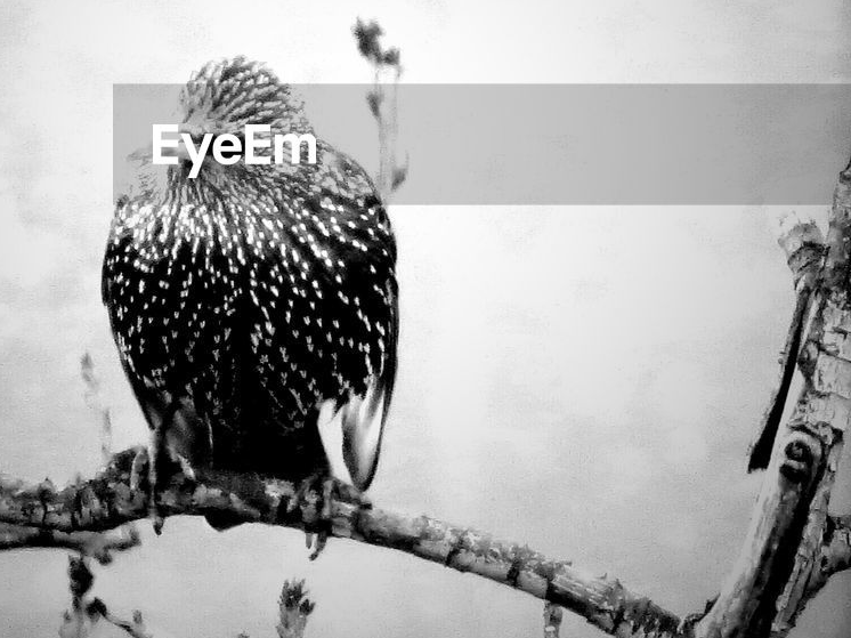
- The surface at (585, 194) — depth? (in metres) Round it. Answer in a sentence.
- The estimated depth of the surface at (585, 194) from the camera is 0.41m.
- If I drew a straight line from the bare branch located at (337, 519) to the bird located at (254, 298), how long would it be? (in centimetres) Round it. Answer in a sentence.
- In the real scene, the bare branch located at (337, 519) and the bird located at (254, 298) are separated by 7cm, point to point.
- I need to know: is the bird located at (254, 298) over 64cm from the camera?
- Nope.
